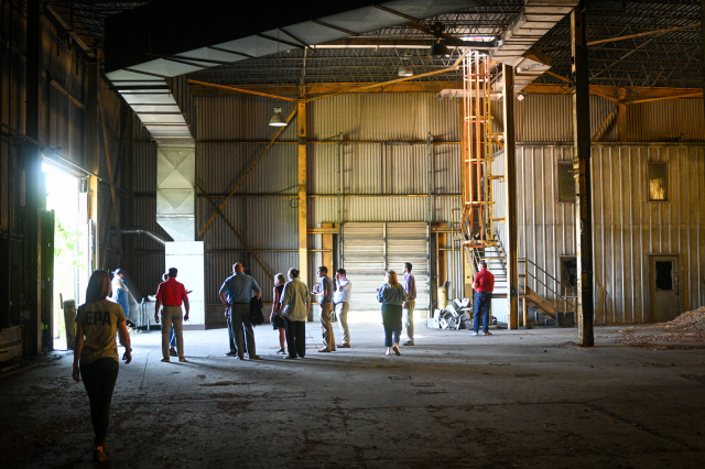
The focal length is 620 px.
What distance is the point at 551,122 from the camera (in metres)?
25.6

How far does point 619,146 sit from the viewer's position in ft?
71.5

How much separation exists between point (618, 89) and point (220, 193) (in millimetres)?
16957

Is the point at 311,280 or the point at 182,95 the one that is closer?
the point at 182,95

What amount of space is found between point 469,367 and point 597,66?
17.7 m

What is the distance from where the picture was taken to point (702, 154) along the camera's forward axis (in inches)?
869

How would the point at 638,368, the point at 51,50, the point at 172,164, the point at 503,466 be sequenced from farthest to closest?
1. the point at 172,164
2. the point at 51,50
3. the point at 638,368
4. the point at 503,466

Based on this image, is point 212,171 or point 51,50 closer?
point 51,50

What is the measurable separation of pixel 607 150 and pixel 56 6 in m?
17.8

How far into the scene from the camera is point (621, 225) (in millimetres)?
21750

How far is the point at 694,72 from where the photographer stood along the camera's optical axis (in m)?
24.9

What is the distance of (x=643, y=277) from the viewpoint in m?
21.7

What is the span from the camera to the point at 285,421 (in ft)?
23.5

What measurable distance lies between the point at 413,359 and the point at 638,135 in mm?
18700

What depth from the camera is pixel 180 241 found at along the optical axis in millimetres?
21375

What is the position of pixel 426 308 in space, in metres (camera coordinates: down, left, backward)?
(2.98, -2.98, -24.66)

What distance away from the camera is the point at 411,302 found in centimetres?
1478

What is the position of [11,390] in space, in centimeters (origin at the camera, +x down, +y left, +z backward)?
(243, 531, -959)

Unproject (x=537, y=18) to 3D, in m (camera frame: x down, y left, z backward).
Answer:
(-4.88, -4.16, -13.88)

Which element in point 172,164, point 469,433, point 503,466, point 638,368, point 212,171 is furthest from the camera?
point 212,171

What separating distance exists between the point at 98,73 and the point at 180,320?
10.8 metres

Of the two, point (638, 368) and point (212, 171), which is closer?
point (638, 368)

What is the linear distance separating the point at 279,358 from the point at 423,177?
1420 centimetres
